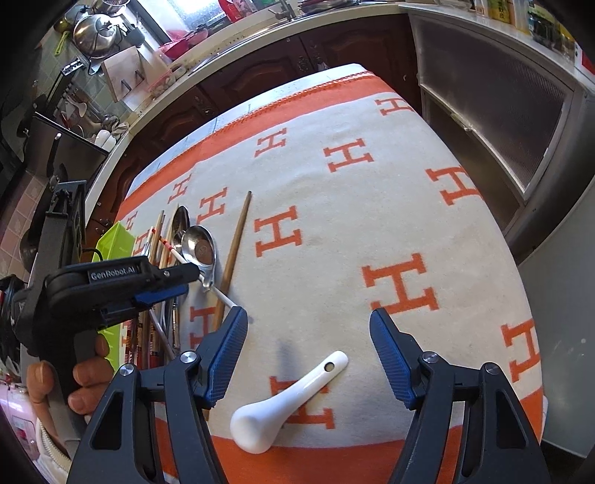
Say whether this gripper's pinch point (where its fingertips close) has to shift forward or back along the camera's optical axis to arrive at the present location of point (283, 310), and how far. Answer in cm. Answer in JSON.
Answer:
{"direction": "forward", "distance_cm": 4.7}

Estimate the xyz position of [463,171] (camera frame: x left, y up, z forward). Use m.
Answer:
(-0.146, 0.078, 0.168)

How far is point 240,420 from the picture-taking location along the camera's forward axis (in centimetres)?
13.0

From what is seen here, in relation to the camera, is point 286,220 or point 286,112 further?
point 286,112

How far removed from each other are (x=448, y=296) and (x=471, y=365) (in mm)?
53

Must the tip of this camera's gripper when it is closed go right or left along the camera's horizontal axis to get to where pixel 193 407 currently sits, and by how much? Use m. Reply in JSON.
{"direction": "left", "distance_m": 0.034}

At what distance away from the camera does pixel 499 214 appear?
45.3 cm

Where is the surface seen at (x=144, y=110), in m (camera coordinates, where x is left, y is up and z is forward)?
(0.764, 0.675, 0.695)

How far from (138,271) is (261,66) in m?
0.749

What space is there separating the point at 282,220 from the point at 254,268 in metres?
0.053

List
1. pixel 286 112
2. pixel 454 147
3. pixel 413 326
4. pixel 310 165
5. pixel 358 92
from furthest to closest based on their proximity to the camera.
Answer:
pixel 454 147
pixel 286 112
pixel 358 92
pixel 310 165
pixel 413 326

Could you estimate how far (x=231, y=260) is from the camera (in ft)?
0.698

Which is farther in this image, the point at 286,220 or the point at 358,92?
the point at 358,92

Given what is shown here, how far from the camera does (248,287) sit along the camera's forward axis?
7.73 inches

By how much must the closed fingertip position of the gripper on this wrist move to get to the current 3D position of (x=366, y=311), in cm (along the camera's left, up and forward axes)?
(-4.0, -0.3, 2.4)

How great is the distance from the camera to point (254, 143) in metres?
0.297

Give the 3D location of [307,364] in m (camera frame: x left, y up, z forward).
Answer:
(0.001, -0.079, 0.151)

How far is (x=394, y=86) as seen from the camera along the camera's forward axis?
638mm

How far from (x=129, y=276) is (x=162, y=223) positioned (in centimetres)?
19.2

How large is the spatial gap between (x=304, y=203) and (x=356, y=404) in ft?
0.579

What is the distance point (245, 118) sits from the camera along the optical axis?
1.157ft

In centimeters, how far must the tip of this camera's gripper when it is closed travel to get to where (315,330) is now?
3.7

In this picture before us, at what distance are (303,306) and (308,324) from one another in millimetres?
15

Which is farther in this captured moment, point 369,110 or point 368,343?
point 369,110

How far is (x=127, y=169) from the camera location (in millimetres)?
601

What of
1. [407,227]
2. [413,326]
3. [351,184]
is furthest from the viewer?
[351,184]

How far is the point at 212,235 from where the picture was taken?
243 millimetres
